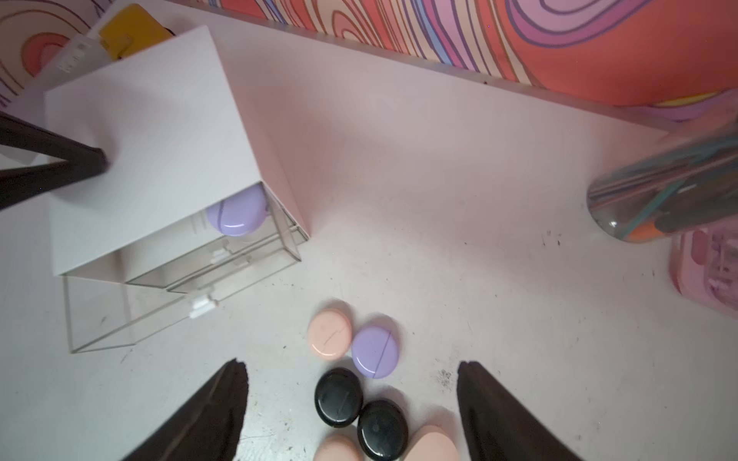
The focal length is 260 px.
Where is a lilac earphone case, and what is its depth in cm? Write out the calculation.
Location: (238, 211)
Opposite edges: (214, 227), (267, 202)
Size in the image = sqrt((267 - 214)**2 + (227 - 202)**2) = 59 px
Physical size ~ 4.5 cm
Depth = focal length * physical size / size in the image = 260 * 4.5 / 59 = 19.8 cm
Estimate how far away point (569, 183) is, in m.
0.338
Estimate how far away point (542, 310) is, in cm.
29.6
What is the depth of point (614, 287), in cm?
29.8
